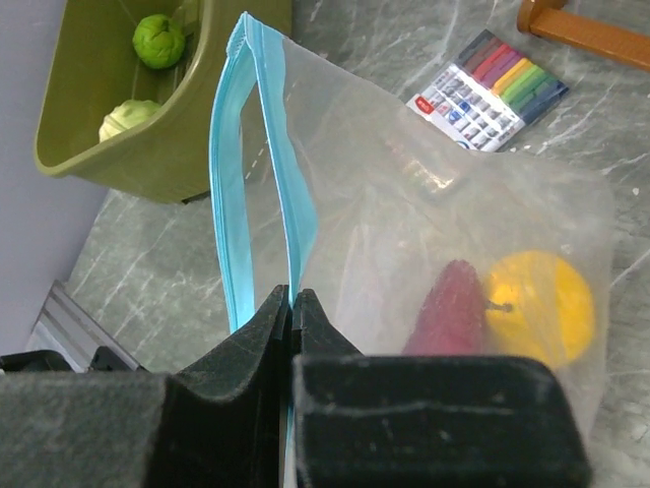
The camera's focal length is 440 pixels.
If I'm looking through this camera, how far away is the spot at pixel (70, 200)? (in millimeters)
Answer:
That's 680 mm.
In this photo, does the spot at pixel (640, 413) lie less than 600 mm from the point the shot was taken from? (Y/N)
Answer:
Y
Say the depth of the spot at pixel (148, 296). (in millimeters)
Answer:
About 573 mm.
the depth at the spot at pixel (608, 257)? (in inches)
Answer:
Around 12.3 in.
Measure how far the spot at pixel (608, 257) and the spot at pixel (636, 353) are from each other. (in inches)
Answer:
roughly 2.6 in
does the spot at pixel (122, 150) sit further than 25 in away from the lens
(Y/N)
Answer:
N
